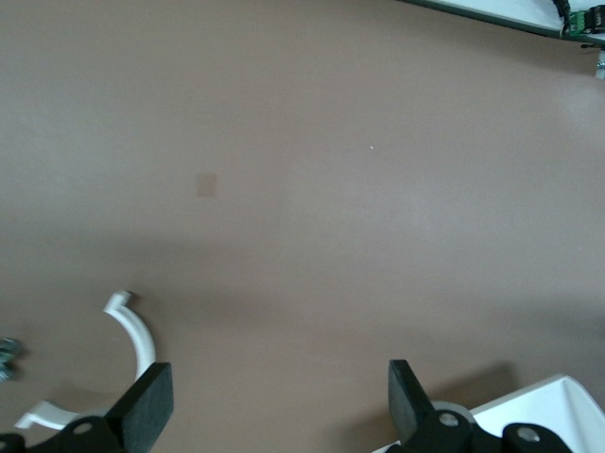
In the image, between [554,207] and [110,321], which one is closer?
[110,321]

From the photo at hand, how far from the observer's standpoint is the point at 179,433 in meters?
0.469

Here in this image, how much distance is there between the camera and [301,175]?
0.468 meters

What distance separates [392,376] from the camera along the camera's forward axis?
0.142 meters

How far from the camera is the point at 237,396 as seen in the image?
47.3 cm

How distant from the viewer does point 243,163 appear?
462 millimetres

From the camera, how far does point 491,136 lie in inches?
19.13

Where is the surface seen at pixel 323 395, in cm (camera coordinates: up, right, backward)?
(-21.9, 2.4, -48.3)

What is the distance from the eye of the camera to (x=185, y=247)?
460 millimetres

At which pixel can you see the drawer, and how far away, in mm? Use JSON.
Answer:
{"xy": [544, 411], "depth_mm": 431}

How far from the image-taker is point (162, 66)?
0.448 m

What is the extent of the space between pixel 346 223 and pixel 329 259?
5.1 cm

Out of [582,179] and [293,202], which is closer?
[293,202]

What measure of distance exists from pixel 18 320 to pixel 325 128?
1.474 feet

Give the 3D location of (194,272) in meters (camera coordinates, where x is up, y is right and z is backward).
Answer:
(-0.053, -0.140, -0.462)

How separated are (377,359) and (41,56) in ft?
1.852

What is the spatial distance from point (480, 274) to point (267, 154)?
1.072 feet
